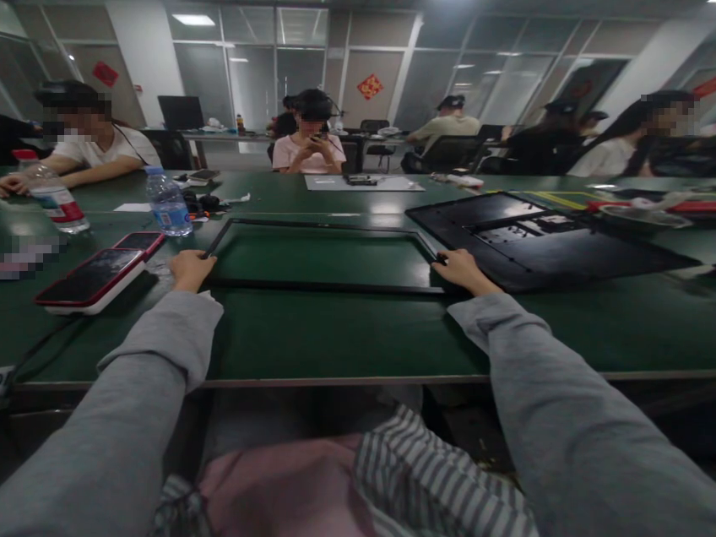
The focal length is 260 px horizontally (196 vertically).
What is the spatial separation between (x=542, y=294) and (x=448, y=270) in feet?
0.515

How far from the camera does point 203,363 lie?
0.898 feet

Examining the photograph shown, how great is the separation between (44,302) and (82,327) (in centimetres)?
8.5

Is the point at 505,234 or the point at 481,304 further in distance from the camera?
the point at 505,234

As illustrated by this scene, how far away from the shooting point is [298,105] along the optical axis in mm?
1295

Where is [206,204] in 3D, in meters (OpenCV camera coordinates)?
(-0.462, -0.260, 0.711)

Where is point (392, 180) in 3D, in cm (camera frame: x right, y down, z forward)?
(14.5, -52.1, 121.6)

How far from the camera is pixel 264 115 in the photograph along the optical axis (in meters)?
6.194

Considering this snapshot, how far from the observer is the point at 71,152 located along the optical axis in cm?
93.0

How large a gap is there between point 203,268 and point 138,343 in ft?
0.630

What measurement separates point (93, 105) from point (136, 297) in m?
1.384

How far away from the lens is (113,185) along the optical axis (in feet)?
2.944

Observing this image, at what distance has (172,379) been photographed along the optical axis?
234 millimetres

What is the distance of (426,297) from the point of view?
18.69 inches

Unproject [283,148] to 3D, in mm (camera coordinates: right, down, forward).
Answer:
(-434, -942, 1448)

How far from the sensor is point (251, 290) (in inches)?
16.40

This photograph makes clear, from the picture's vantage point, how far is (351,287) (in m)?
0.469

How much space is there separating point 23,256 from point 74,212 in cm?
23.1

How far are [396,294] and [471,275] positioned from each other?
0.133m
